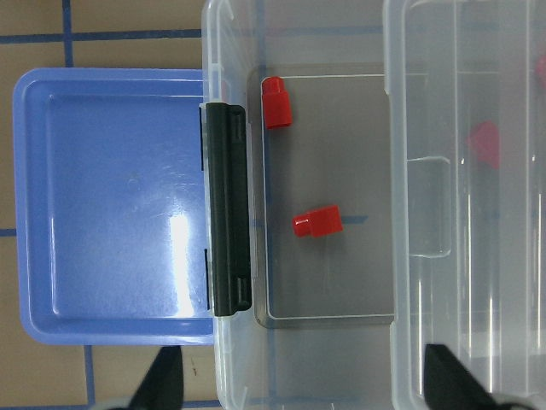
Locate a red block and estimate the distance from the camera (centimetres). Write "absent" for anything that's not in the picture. column 317, row 220, 46.9 cm
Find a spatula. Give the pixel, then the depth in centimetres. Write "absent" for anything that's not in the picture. absent
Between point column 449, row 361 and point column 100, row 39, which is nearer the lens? point column 449, row 361
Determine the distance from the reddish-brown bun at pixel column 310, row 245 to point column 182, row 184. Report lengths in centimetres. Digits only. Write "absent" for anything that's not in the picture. absent
